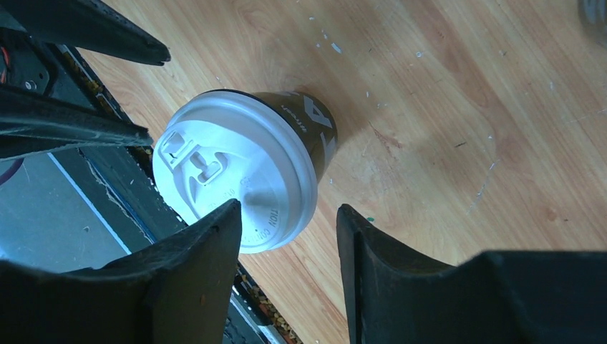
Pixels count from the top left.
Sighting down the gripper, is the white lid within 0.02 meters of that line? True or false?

false

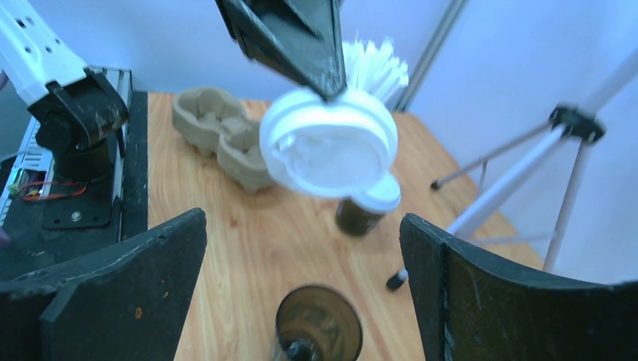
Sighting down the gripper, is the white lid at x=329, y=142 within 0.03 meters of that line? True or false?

true

